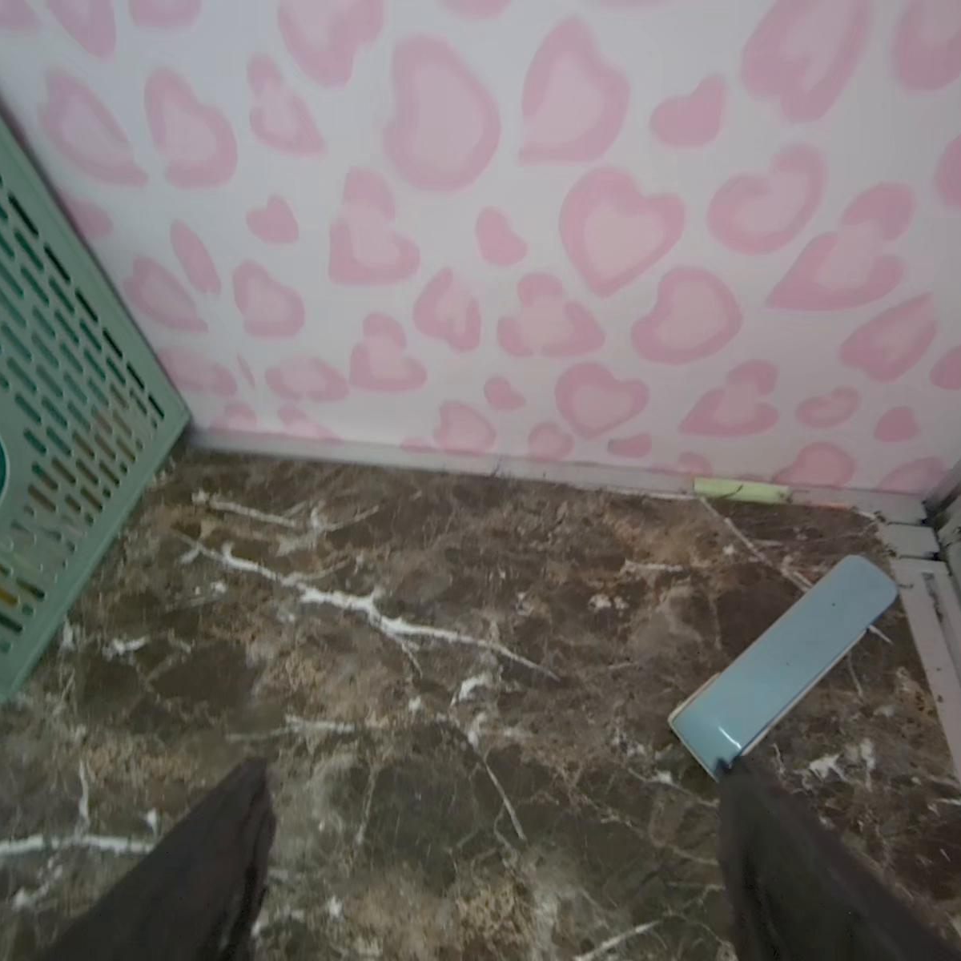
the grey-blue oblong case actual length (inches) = 6.0
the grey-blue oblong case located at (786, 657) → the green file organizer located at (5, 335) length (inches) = 20.3
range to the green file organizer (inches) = 13.6
